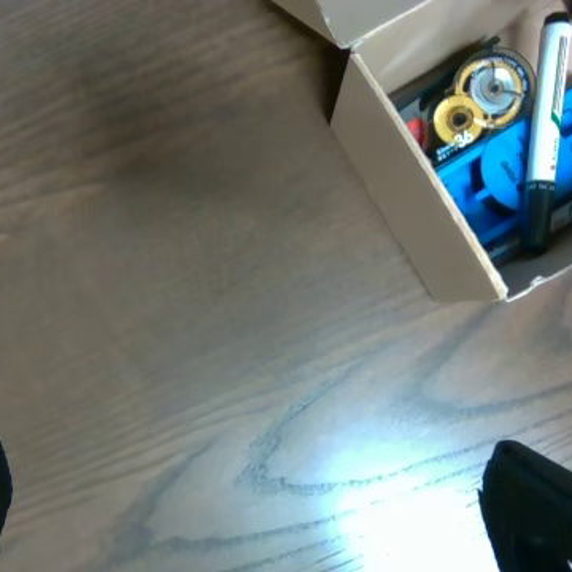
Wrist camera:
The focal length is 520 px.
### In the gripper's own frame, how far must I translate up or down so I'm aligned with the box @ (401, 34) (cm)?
up 7.3

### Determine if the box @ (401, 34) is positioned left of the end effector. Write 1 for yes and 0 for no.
0

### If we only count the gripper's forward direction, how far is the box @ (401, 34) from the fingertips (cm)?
20.9

